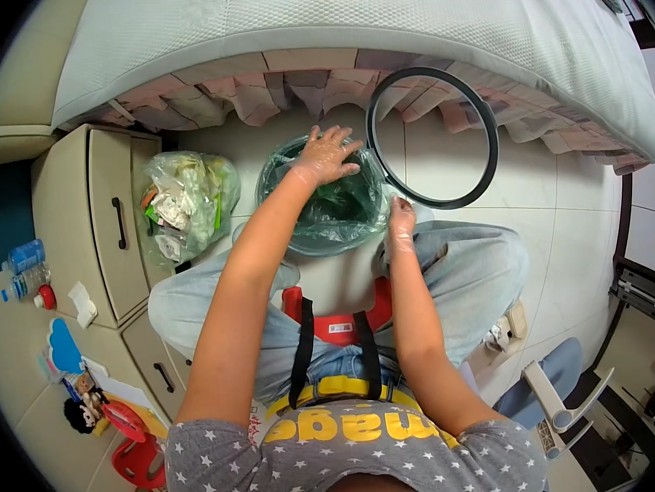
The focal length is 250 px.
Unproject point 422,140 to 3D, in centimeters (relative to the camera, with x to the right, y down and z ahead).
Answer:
(30.9, -34.5, 72.7)

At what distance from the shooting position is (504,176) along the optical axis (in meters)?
0.793

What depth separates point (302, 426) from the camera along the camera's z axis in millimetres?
212

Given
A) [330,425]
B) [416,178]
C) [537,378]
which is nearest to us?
[330,425]

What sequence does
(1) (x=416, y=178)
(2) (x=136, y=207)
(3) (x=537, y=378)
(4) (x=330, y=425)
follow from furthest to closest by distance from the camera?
(1) (x=416, y=178)
(2) (x=136, y=207)
(3) (x=537, y=378)
(4) (x=330, y=425)

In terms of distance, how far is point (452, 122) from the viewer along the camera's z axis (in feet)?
2.158

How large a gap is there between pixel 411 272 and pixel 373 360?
18.4 centimetres

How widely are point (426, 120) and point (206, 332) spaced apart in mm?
813

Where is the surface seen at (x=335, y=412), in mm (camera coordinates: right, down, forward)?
(5, 188, 237)

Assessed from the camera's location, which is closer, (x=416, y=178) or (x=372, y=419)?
(x=372, y=419)

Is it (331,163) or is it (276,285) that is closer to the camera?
(331,163)

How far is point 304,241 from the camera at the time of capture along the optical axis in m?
0.530

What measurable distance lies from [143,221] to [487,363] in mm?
1439

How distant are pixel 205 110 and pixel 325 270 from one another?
2.027 feet

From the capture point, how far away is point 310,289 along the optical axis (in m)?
0.869

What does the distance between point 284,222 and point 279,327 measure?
25.7cm

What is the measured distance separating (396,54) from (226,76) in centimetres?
29.8

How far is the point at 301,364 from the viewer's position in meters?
0.457

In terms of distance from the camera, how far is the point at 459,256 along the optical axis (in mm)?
424

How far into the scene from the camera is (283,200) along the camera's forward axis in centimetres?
36.7

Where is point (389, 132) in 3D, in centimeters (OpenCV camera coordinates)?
(19.9, -37.1, 74.4)

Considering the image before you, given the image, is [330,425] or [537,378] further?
[537,378]

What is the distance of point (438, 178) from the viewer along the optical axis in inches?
29.68
